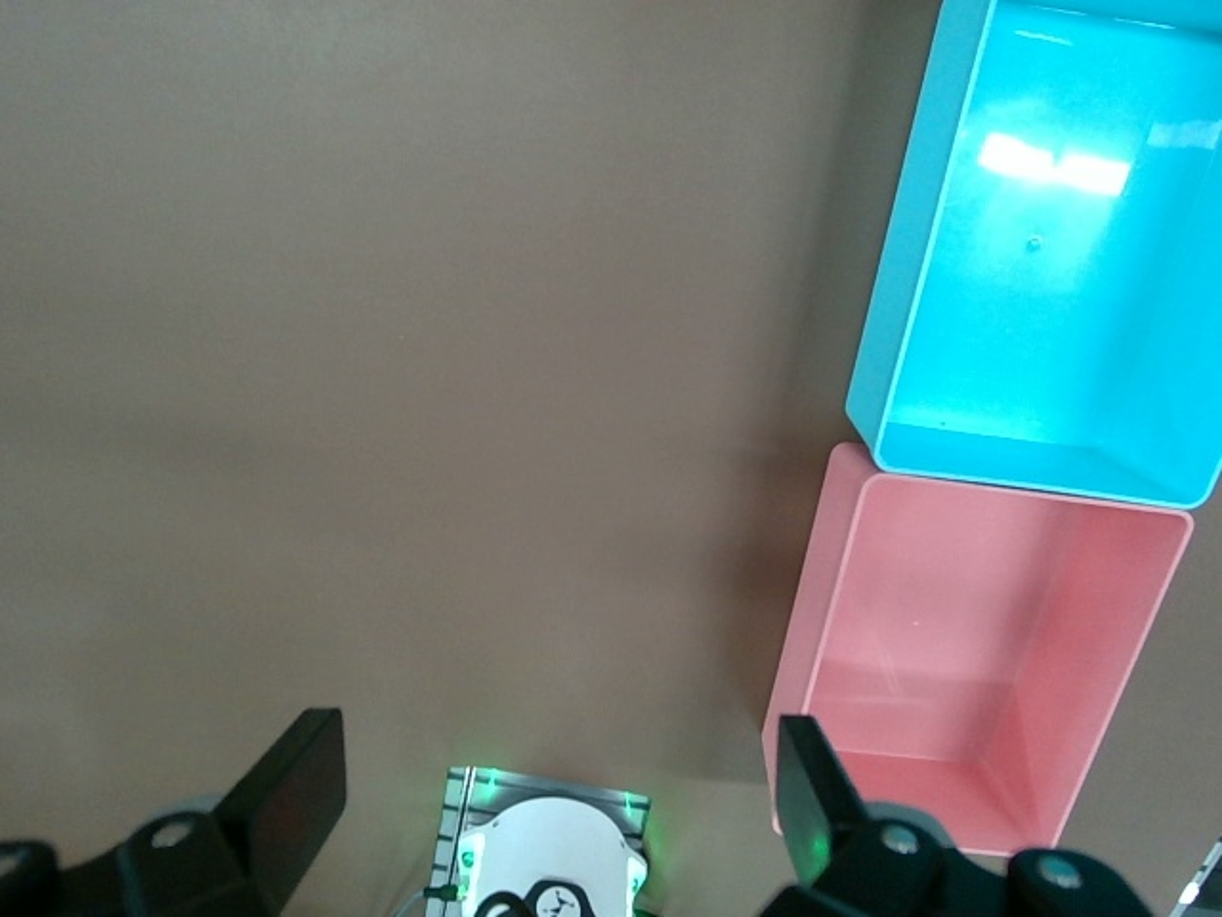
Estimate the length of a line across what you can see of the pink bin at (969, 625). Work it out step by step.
True size ~ 25.3 cm
Opposite edges: (792, 611), (1120, 692)
Size in the image = sqrt((1120 - 792)**2 + (692 - 611)**2) = 338 px
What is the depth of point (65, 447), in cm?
58.9
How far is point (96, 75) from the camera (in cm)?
50.3
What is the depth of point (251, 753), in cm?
69.1
